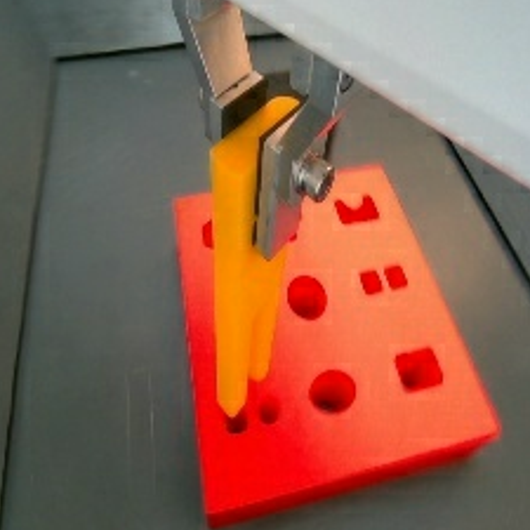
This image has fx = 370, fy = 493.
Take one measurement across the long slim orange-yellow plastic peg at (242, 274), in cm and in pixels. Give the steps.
Actual size ≈ 14.3 cm
Opposite edges: (232, 415), (254, 117)
Apparent size = √((254 − 232)² + (415 − 117)²) = 299 px
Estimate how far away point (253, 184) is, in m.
0.127
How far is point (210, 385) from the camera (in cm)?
29.2
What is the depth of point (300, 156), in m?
0.111
